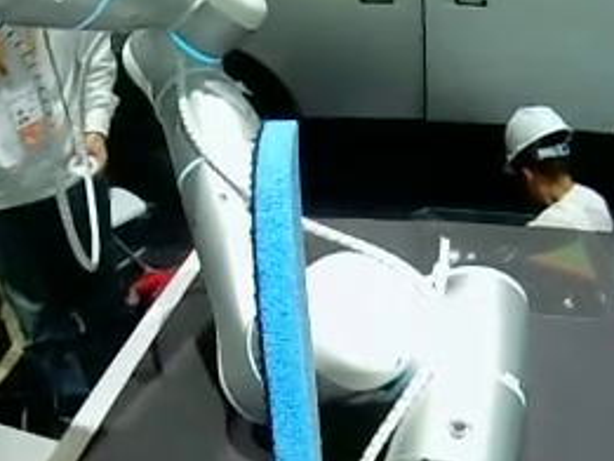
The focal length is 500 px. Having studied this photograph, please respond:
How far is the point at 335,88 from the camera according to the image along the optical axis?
2445 millimetres

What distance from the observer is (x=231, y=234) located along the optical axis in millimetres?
423

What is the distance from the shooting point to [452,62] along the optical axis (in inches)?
87.49

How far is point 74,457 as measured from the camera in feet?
1.474

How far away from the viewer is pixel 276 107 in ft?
8.337

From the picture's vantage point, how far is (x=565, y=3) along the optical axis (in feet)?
6.351

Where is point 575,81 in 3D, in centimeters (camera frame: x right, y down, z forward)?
(128.7, -76.1, 210.3)

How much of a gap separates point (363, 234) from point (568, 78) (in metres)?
1.897

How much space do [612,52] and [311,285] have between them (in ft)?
7.829

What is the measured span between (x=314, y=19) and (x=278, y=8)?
0.609 ft

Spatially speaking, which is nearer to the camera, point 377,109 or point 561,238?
point 561,238

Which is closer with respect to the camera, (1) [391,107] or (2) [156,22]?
(2) [156,22]

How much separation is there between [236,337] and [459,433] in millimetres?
195

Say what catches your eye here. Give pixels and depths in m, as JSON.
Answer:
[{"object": "insole", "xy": [290, 452], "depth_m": 0.083}]

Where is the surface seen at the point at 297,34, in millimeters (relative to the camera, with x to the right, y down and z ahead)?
(-47, -977, 2341)

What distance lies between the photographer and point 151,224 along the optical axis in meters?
2.372

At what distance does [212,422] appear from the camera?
48.4 cm

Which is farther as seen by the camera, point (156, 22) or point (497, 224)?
point (497, 224)
